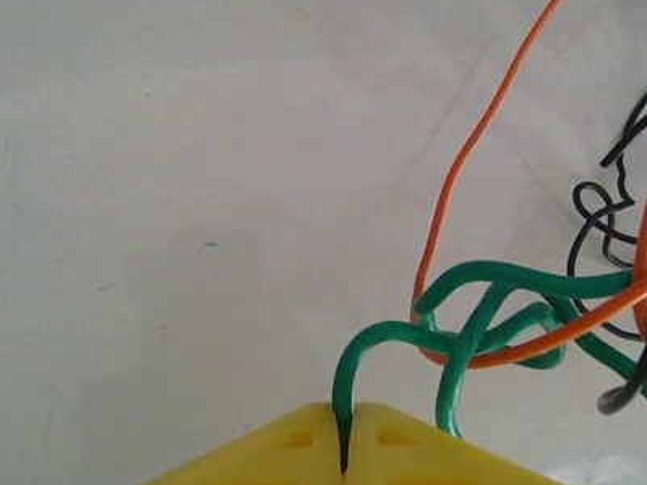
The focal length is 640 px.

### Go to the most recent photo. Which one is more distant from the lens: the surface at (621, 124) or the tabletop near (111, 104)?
surface at (621, 124)

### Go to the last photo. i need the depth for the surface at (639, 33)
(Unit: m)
0.177

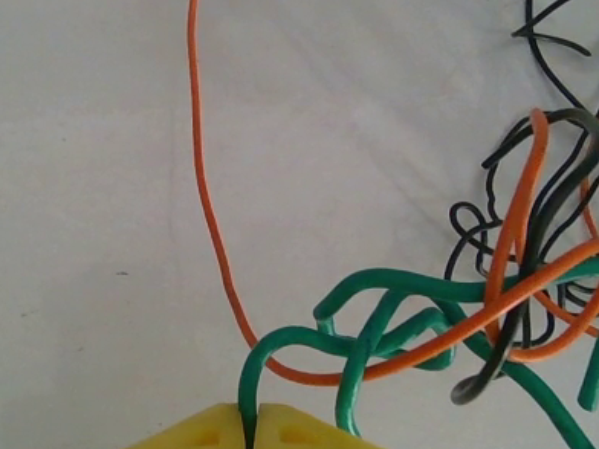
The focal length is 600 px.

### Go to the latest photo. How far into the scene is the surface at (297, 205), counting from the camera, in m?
0.172

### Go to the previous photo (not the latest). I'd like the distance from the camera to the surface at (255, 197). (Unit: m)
0.154

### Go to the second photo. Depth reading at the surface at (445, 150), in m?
0.189

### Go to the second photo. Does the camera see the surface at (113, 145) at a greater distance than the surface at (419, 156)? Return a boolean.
False

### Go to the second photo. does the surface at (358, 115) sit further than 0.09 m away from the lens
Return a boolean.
True

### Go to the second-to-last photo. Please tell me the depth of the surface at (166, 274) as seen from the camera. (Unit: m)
0.149

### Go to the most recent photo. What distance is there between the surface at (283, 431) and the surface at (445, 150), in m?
0.127

